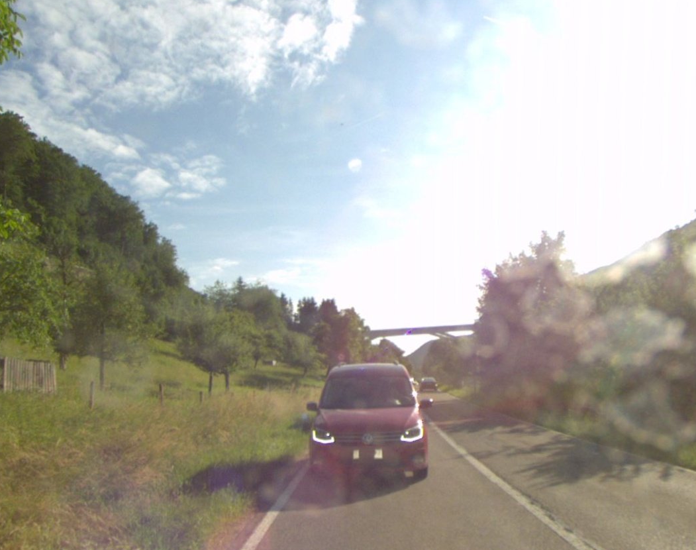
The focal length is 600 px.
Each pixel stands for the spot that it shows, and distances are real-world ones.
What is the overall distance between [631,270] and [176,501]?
22978mm

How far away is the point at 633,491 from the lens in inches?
305

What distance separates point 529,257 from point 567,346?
37.7 ft

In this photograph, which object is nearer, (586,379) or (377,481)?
(377,481)

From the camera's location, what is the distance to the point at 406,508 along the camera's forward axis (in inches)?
283

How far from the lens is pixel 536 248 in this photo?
31971mm

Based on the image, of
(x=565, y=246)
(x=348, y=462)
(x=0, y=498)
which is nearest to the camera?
(x=0, y=498)

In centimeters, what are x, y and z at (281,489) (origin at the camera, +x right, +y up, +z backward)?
(-103, -333, -896)

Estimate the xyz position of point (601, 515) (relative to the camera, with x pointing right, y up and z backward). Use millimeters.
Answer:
(2904, -2734, -6504)

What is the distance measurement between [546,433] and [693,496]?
8324mm

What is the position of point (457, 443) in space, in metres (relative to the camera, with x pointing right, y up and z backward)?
(2.62, -4.02, -13.86)

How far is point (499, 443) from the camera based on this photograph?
44.7 feet

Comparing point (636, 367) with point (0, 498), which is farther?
point (636, 367)

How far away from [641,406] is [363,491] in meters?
9.33

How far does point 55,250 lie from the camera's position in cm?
3344

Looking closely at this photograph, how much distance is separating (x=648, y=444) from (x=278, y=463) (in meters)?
7.28

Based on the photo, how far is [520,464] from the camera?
10.3 m

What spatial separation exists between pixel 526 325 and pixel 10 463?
25.9m

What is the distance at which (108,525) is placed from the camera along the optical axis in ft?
20.3

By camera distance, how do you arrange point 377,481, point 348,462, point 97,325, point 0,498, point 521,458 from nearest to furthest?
1. point 0,498
2. point 348,462
3. point 377,481
4. point 521,458
5. point 97,325

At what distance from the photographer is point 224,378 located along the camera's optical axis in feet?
164

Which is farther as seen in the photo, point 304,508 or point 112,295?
point 112,295

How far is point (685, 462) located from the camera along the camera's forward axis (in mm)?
9455
